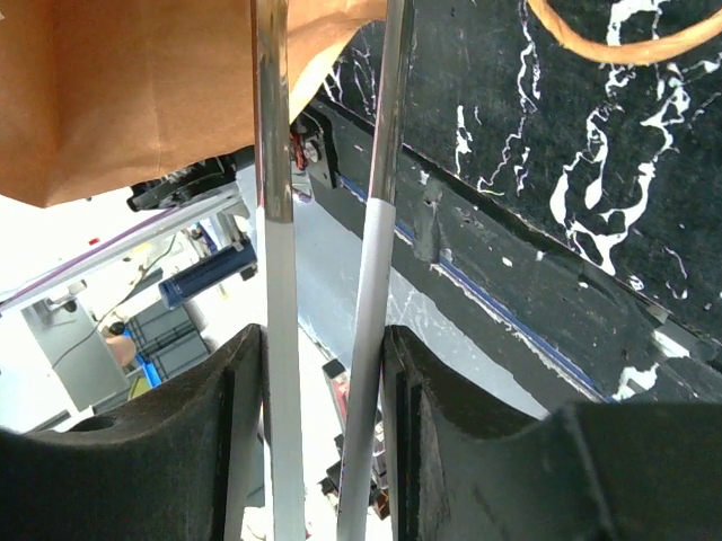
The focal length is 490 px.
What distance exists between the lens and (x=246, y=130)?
0.241 meters

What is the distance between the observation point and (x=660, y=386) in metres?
0.228

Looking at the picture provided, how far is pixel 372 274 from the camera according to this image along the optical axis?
0.126 m

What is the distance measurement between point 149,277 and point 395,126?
4.589ft

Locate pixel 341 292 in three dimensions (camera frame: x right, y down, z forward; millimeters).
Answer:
(-24, 27, 596)

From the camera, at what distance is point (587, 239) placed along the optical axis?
0.220 meters

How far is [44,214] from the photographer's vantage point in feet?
1.329

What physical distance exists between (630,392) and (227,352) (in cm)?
21.7

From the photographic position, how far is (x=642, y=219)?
0.192 m

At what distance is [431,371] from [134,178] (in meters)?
0.191

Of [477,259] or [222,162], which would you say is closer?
[477,259]

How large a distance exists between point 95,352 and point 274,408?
102.8 cm

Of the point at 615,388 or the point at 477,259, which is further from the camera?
the point at 477,259

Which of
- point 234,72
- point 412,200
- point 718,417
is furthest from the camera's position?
point 412,200

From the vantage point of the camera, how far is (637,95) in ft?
0.555

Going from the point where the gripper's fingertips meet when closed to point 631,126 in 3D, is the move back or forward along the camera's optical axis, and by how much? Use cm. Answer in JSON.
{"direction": "forward", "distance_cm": 2.8}

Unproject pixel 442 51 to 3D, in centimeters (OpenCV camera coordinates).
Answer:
(4.0, -10.7, 23.9)

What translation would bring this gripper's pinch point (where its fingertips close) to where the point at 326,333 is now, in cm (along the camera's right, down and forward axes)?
(-4.5, 8.2, 64.0)

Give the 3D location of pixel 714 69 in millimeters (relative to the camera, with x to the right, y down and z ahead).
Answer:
(105, -60, 146)

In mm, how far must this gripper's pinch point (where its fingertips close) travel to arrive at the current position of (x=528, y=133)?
137

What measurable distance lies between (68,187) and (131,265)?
1219 mm

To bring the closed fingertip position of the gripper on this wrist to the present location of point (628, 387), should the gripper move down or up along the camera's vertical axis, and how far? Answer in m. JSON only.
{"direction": "down", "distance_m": 0.040}

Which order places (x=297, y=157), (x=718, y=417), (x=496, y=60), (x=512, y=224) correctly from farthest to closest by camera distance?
(x=297, y=157), (x=512, y=224), (x=496, y=60), (x=718, y=417)

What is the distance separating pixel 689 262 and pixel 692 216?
0.019 metres

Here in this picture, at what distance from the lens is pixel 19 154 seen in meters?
0.208

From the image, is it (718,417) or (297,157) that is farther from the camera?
(297,157)

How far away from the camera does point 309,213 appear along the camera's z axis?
1.798 feet
